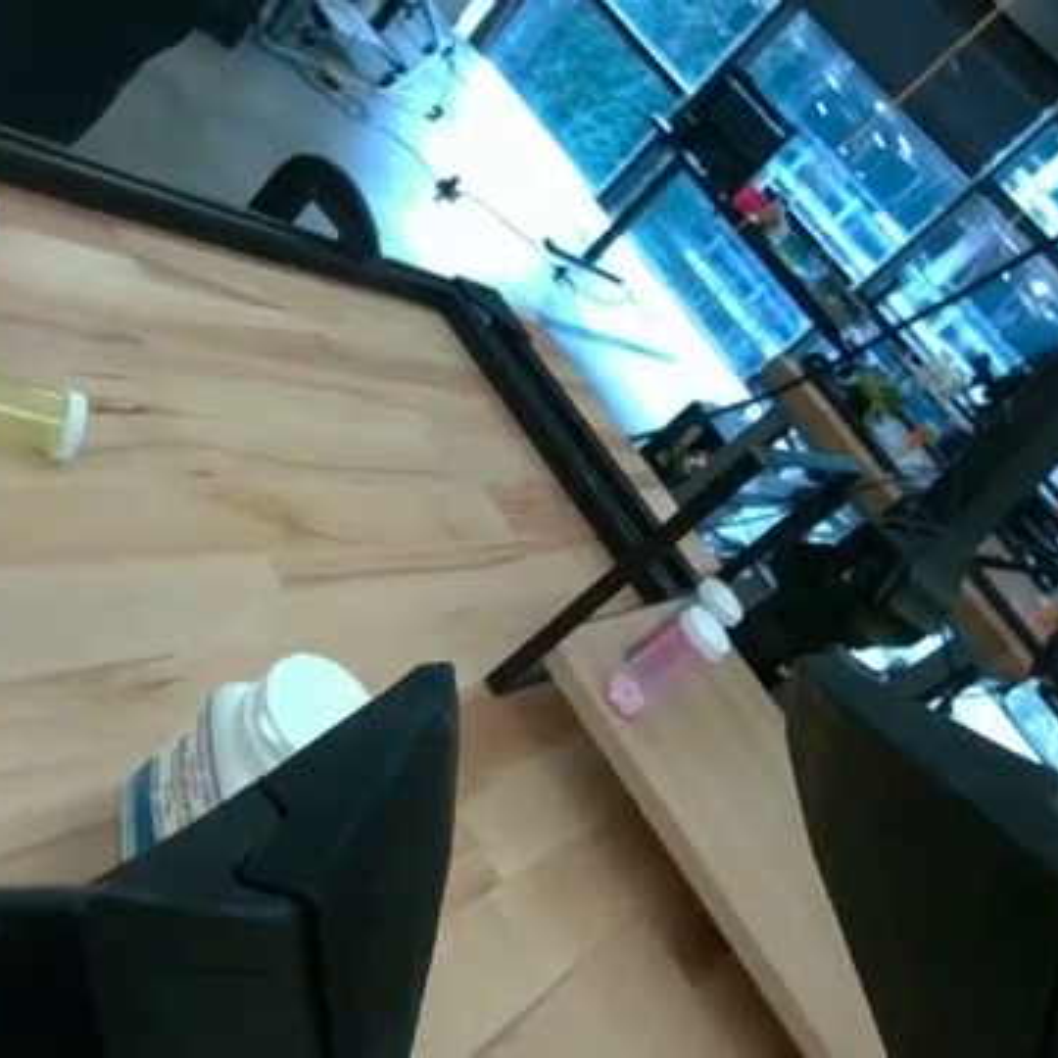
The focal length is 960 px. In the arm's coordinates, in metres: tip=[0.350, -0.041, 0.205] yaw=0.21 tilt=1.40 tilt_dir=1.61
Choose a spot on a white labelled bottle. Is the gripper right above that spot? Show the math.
White labelled bottle: at (236, 753)
Where the gripper would land: below the image
Offset right in the image ≈ 0.018 m
Offset up in the image ≈ 0.104 m
Image right, in the arm's axes = (cos(yaw), sin(yaw)) = (cos(0.21), sin(0.21)) = (0.978, 0.208)
Image up, in the arm's axes = (-sin(yaw), cos(yaw)) = (-0.208, 0.978)
Move = offset right × image right + offset up × image up = 0.018 × (0.978, 0.208) + 0.104 × (-0.208, 0.978) = (-0.004, 0.105) m
Goal = tip + move = (0.350, -0.041) + (-0.004, 0.105) = (0.346, 0.064) m
Distance to move = √((-0.004)² + 0.105²) = 0.105 m
Lined up (within 0.02 m)? 0.105 ≥ 0.02, so no
